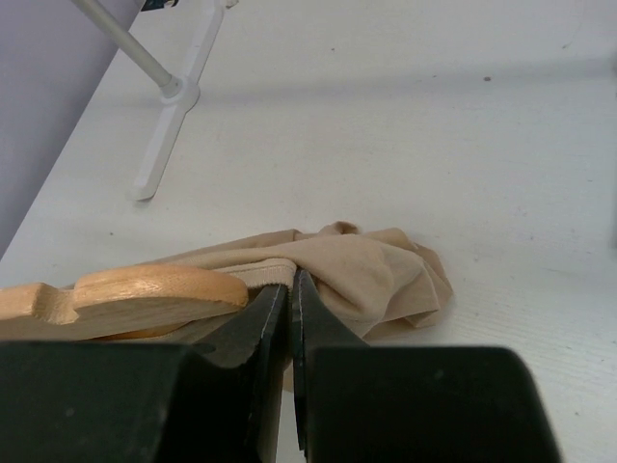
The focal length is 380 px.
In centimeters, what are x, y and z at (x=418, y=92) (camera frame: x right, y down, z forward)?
(12.4, -16.3, 42.2)

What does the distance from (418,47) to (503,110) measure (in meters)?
0.138

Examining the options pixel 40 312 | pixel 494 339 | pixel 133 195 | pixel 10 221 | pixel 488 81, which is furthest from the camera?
pixel 10 221

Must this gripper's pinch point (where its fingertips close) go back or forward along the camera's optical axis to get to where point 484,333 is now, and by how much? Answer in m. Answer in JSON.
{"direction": "forward", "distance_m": 0.161}

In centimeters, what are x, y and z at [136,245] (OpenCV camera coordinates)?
(-24.1, 1.1, 52.5)

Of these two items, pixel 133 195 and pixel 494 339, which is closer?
pixel 494 339

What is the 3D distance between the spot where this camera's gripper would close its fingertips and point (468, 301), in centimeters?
22.9

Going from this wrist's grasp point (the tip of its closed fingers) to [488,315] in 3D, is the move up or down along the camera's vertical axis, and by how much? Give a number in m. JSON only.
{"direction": "down", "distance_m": 0.049}

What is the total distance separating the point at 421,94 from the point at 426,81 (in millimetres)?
17

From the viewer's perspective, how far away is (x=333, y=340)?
0.081 m

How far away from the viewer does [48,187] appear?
679mm

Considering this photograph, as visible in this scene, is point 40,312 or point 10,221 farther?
point 10,221

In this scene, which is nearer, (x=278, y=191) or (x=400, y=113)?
(x=400, y=113)

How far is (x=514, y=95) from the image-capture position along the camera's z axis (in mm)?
374

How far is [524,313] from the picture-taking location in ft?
0.995

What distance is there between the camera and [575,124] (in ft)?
1.114

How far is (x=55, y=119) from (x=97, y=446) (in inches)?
33.96

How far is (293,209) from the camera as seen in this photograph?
1.429 feet

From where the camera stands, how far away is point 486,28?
416 mm

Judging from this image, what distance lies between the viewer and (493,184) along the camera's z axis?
351 mm

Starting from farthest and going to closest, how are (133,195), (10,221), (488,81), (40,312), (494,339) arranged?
(10,221) → (133,195) → (488,81) → (494,339) → (40,312)

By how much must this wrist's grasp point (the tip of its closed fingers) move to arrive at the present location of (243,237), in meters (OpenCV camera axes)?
(-0.072, -0.016, 0.301)

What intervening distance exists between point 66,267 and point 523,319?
0.610 m

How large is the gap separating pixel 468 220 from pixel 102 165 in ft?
1.899

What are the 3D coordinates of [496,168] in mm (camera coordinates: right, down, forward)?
(177, -65, 355)

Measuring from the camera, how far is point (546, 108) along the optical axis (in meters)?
0.356

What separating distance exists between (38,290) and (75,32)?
0.811 m
